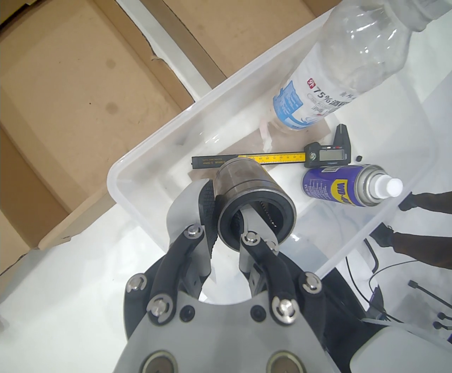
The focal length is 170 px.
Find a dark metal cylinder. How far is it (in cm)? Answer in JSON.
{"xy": [241, 183], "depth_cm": 12.5}
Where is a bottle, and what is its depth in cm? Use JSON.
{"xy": [361, 46], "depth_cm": 9.9}
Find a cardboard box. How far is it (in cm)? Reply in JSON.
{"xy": [85, 88], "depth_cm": 20.5}
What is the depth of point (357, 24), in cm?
9.6
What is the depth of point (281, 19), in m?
0.228
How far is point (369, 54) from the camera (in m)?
0.100
